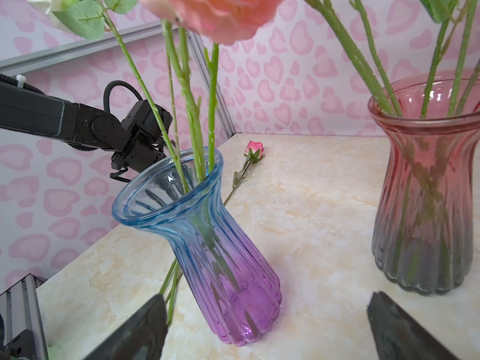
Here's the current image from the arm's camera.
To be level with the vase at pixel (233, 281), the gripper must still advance 3.8 in.
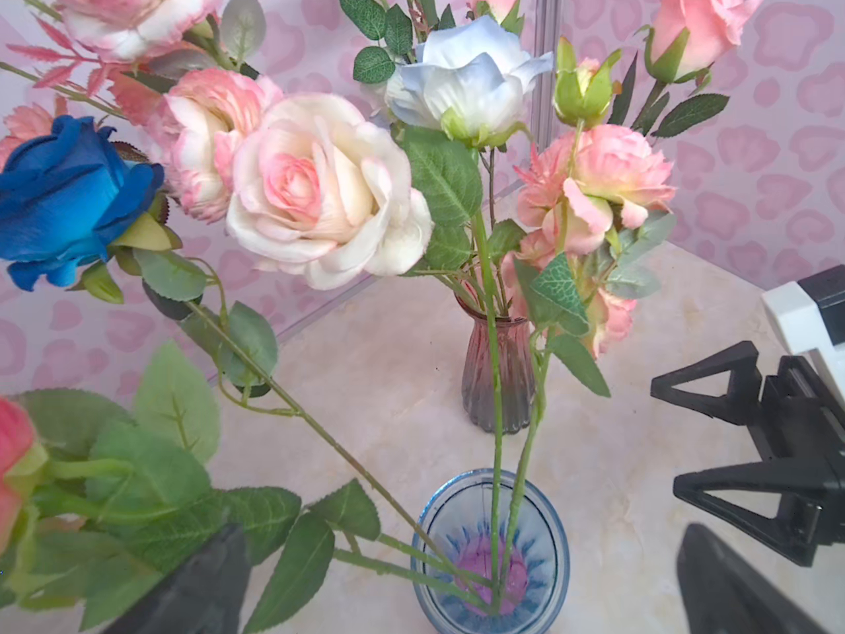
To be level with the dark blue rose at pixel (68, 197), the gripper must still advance 4.0 in.
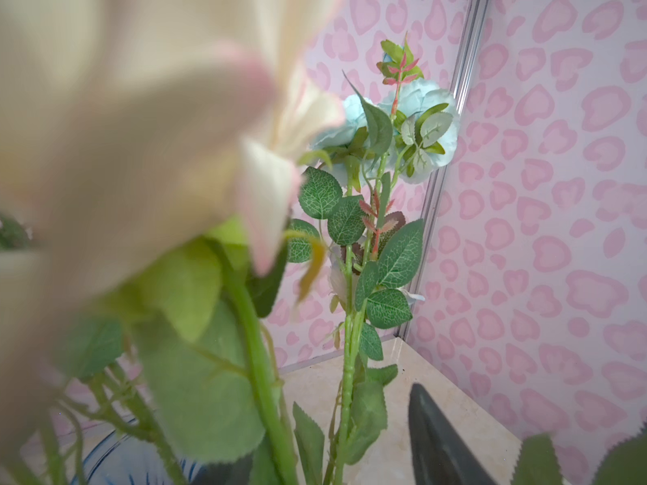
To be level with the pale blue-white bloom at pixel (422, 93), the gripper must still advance 7.5 in.
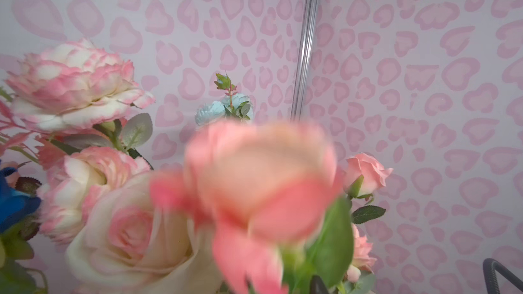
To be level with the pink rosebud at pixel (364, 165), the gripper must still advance 7.6 in.
